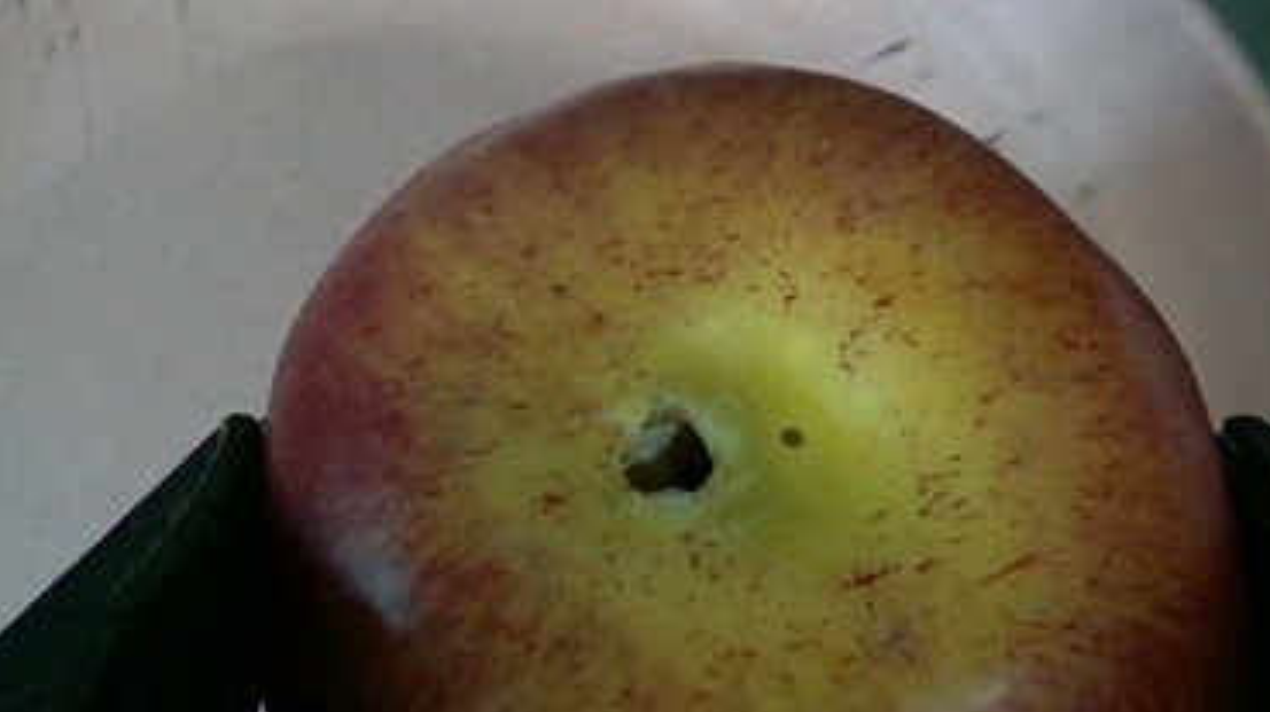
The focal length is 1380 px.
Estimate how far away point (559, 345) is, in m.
0.086
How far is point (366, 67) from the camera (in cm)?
19.2
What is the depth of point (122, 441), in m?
0.173
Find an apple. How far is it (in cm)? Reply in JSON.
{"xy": [758, 600], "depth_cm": 7.8}
